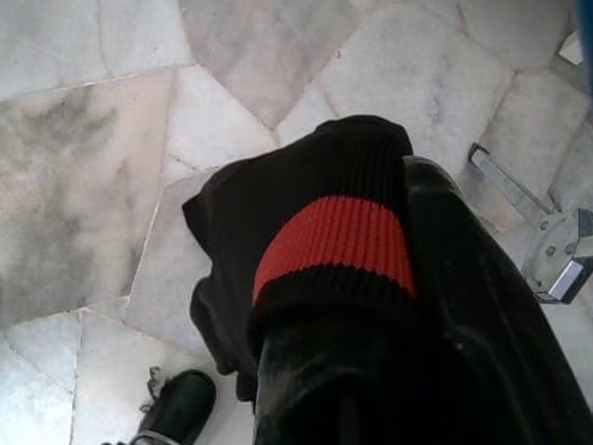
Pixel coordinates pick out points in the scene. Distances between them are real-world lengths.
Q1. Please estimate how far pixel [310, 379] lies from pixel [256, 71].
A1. 68.2cm

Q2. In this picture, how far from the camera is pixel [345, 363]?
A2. 7.9cm

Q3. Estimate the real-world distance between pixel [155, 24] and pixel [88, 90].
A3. 14.0cm

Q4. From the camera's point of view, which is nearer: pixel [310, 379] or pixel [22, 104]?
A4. pixel [310, 379]

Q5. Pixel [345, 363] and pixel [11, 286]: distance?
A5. 67.0cm

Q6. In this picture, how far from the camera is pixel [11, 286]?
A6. 63.1cm

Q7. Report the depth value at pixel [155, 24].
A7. 70.7cm

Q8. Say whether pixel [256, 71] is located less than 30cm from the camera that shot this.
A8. nope

